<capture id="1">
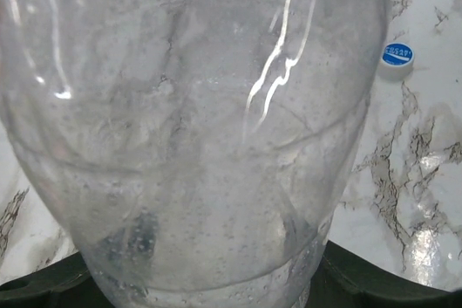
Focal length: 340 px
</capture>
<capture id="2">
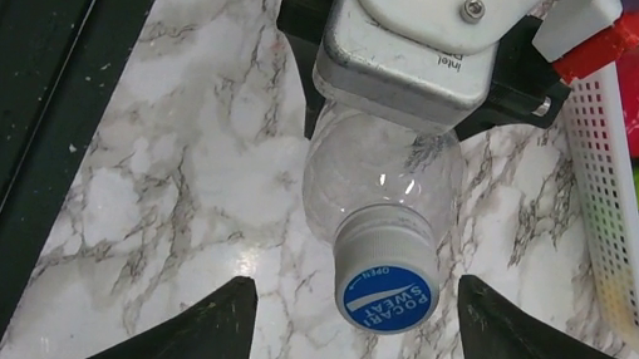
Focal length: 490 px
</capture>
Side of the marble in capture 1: right.
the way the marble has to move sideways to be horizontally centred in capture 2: right.
